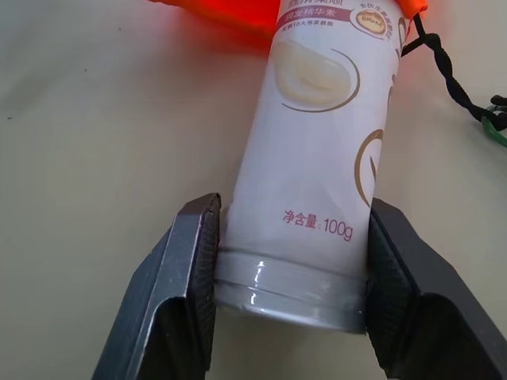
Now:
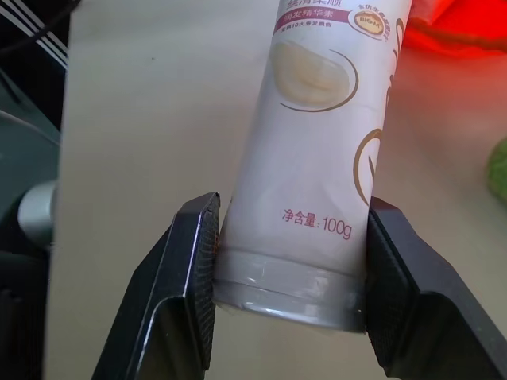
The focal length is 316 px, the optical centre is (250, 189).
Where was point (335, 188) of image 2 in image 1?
moved
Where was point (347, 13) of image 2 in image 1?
moved
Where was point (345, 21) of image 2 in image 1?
moved
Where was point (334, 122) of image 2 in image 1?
moved
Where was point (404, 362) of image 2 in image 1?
on the gripper
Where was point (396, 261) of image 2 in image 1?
on the gripper
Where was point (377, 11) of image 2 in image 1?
moved
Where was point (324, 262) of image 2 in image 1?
moved
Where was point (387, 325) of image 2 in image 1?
on the gripper
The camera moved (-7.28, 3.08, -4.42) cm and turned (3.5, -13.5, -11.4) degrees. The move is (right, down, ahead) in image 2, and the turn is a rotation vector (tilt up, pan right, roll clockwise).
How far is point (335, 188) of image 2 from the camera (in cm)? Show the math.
Same point in image 1: it moved, so can't triangulate
Depth by eye ≈ 7.8 cm
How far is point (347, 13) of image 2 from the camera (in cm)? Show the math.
Same point in image 1: it moved, so can't triangulate
Depth by eye ≈ 9.4 cm
